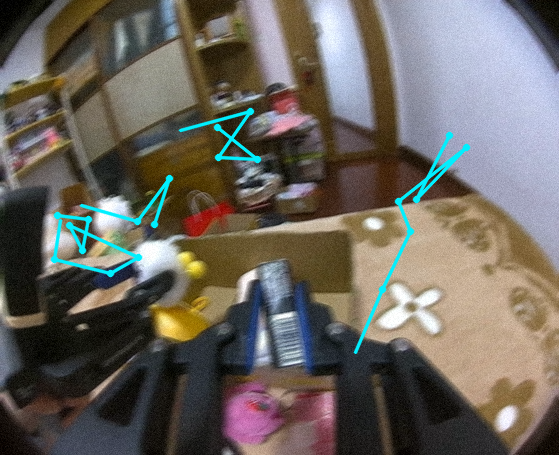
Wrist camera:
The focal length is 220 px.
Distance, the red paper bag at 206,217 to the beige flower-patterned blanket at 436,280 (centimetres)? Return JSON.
{"value_cm": 88.6}
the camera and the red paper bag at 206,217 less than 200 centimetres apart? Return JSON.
{"value": true}
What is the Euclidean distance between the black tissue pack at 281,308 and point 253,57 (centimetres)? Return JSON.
{"value_cm": 154.8}
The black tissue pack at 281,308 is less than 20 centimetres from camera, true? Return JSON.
{"value": true}
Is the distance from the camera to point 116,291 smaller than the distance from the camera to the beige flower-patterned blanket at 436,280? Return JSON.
{"value": false}
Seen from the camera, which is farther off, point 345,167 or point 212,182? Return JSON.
{"value": "point 345,167"}
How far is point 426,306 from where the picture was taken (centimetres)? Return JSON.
{"value_cm": 21.7}
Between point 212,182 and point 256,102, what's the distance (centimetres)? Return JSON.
{"value_cm": 61.3}
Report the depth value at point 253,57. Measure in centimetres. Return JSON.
{"value_cm": 107.7}
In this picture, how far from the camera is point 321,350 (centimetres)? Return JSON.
{"value_cm": 6.8}
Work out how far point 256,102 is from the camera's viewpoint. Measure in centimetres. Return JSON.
{"value_cm": 114.8}
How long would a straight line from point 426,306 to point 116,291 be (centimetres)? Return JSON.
{"value_cm": 60.0}
